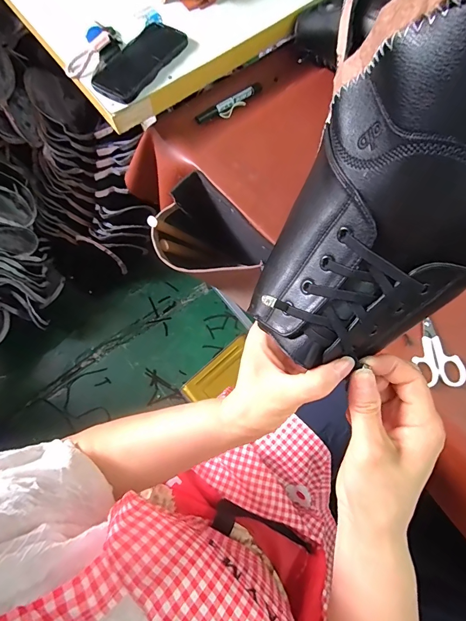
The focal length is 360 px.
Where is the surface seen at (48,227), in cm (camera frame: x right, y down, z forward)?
(-58.2, -26.3, 112.7)

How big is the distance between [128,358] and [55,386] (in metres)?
0.254

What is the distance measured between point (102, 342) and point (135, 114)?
81.7 centimetres

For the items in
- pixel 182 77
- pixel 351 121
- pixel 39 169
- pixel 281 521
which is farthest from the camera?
pixel 39 169

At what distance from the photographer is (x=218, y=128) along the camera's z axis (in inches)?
24.38

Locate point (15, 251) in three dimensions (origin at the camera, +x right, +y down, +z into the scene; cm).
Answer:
(-68.5, -18.6, 112.2)

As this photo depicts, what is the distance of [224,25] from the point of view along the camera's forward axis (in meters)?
0.614

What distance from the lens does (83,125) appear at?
1.046 m

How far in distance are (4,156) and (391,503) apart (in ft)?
4.469

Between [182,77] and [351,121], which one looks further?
[182,77]

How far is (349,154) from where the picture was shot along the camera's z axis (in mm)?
203

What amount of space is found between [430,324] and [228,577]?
14.48 inches

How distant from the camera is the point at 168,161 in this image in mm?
626

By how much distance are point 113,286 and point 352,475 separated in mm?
1124

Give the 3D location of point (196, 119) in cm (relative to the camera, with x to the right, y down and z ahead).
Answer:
(-6.5, -33.4, 62.3)

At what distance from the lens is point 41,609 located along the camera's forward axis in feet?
0.583

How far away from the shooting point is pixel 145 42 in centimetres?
58.8

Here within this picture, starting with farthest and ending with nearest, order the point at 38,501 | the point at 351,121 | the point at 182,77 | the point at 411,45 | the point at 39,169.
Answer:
the point at 39,169, the point at 182,77, the point at 38,501, the point at 351,121, the point at 411,45

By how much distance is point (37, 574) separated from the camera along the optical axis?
0.194m

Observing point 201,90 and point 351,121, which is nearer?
point 351,121

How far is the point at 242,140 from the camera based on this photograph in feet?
1.936

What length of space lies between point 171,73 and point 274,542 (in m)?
0.706

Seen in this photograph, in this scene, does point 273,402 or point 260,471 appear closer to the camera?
point 273,402
